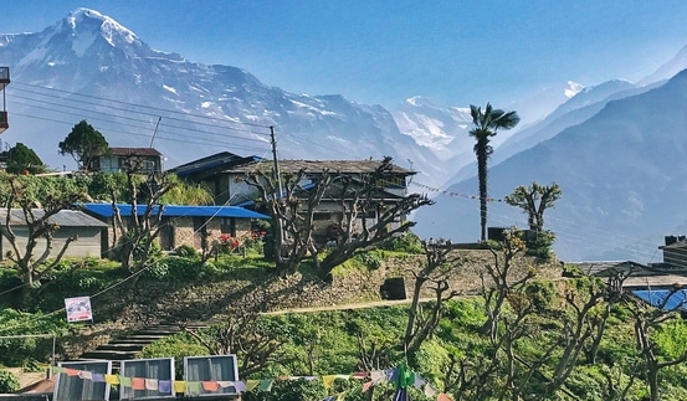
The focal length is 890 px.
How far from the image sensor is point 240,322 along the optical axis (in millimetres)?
34440

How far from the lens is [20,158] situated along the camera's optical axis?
2071 inches

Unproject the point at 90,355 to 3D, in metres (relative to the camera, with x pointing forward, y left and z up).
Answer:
(31.95, 9.37, -5.75)

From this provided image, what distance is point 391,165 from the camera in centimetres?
5454

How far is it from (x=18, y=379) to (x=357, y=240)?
52.9 ft

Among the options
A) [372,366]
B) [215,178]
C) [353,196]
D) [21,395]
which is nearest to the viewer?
[21,395]

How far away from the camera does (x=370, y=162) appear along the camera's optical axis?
2740 inches

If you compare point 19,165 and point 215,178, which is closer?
point 19,165

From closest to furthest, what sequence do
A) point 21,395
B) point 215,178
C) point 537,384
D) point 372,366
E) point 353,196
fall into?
point 21,395 → point 372,366 → point 537,384 → point 353,196 → point 215,178

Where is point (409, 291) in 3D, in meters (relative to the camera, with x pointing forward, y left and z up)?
(43.22, -3.12, -4.42)

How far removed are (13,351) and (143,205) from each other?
52.0 ft

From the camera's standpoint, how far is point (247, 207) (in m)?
56.8

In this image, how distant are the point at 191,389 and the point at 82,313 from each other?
26.6 ft

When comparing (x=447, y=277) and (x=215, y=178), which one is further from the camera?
(x=215, y=178)

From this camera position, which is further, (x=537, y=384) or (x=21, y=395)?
(x=537, y=384)

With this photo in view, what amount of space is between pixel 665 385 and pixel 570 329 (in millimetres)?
4603

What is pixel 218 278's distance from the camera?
37.3 metres

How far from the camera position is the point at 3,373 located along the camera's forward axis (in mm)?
27209

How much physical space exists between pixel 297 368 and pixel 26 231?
14.7 meters

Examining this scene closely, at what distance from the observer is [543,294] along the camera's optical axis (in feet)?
144

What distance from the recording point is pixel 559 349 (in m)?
39.2

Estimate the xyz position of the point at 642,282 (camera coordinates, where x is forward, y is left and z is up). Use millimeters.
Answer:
(63938, -20857, -5800)

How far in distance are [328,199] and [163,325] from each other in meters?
18.1
